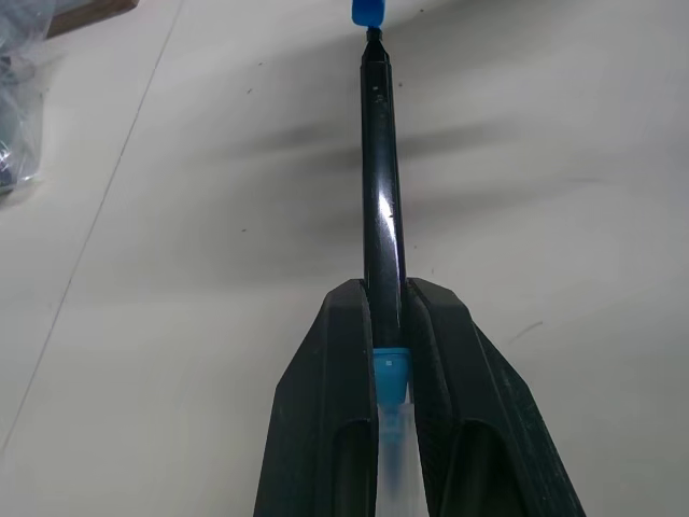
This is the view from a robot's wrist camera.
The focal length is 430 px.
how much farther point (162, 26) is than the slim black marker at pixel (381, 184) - 0.28 m
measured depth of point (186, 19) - 0.37 m
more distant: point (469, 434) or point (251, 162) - Point (251, 162)
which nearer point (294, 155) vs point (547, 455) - Point (547, 455)
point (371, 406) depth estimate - 0.06 m
